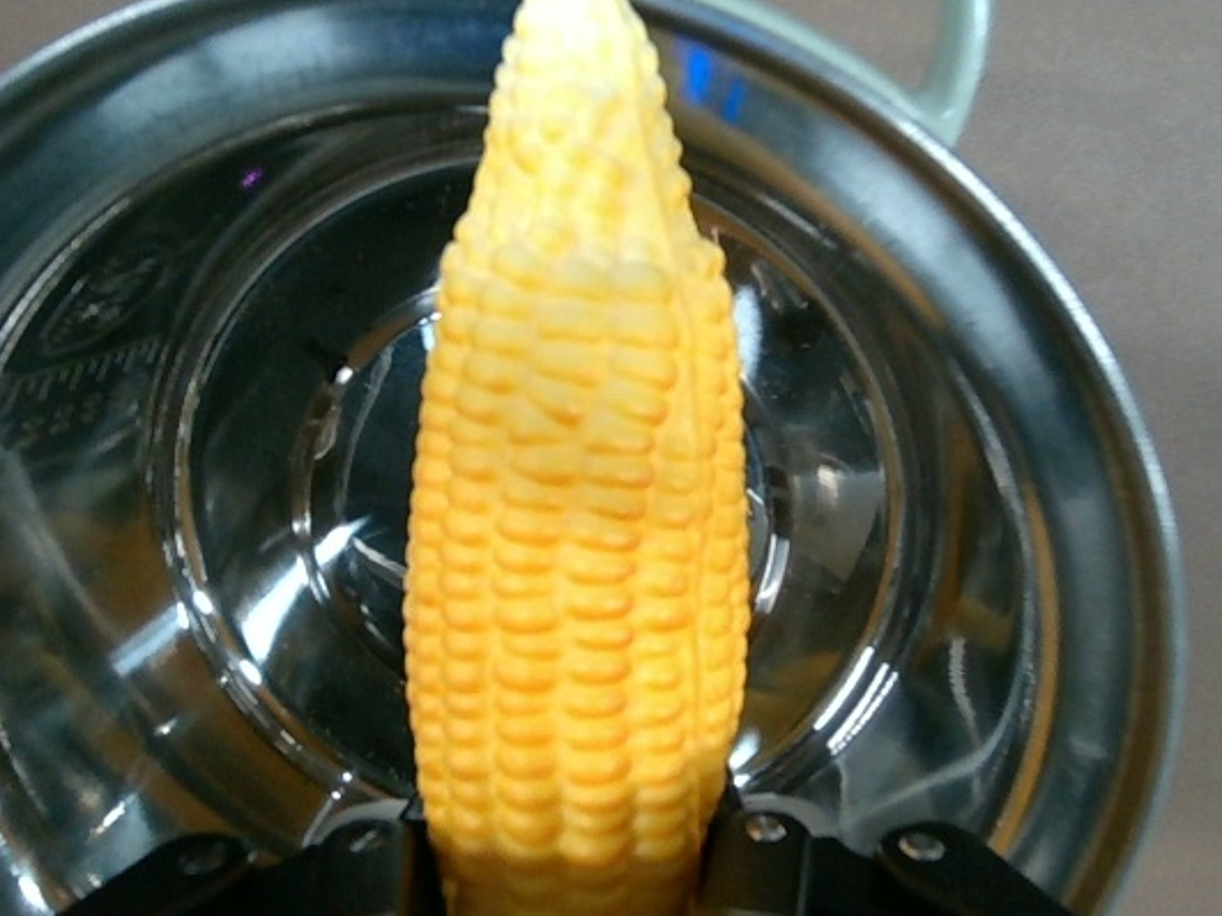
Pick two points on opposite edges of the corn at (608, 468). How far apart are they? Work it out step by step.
True size: about 4.0 cm
Edges: (413, 468), (744, 468)
Apparent size = 744 - 413 = 331 px
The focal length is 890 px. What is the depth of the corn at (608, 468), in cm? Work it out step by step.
Distance = focal length * true size / apparent size = 890 * 4.0 / 331 = 10.8 cm
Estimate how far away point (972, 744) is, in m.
0.178
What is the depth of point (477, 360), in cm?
9.7
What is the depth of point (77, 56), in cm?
12.8
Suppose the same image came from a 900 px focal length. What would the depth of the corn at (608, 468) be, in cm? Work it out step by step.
Distance = focal length * true size / apparent size = 900 * 4.0 / 331 = 10.9 cm
